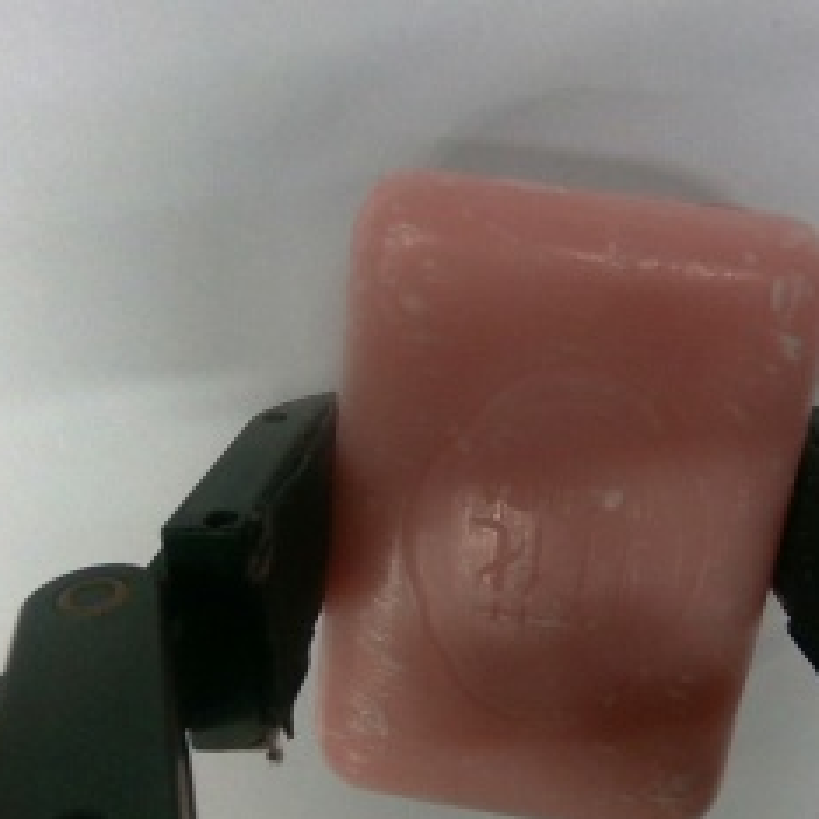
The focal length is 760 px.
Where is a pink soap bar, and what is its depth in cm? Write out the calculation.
Position in the image: (589, 327)
Opposite edges: (337, 477), (779, 530)
Span in pixels = √((779 − 337)² + (530 − 477)²) = 445 px
Physical span ≈ 4.5 cm
Distance from the camera = focal length × physical span / span in pixels = 760 × 4.5 / 445 = 7.7 cm
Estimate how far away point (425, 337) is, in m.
0.071
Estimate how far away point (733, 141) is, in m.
0.102
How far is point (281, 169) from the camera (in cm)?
10.6
